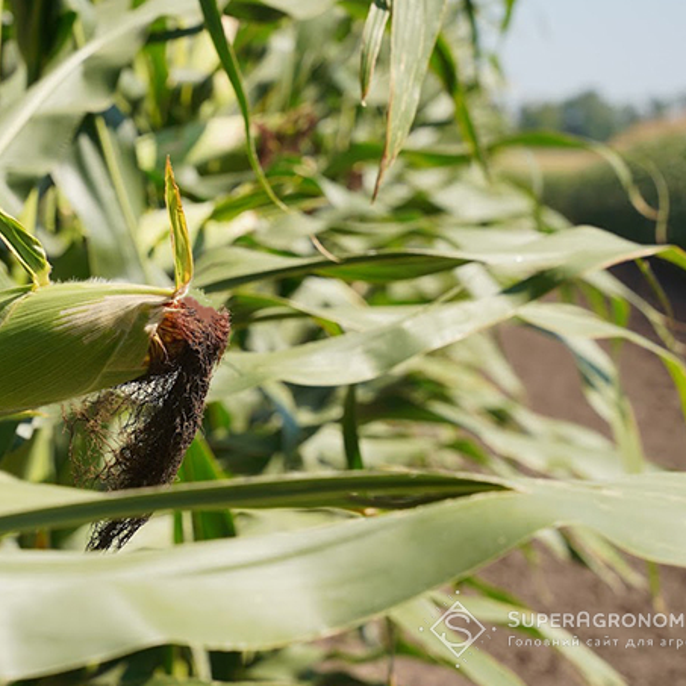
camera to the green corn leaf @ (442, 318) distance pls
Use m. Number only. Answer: 0.876
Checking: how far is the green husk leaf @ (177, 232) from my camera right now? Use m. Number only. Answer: 0.592
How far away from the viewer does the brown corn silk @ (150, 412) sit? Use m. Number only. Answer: 0.683
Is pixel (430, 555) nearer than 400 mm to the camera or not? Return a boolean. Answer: false
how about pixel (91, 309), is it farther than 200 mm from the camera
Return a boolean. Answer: true
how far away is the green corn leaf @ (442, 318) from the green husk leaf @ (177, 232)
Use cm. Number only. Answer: 33.9
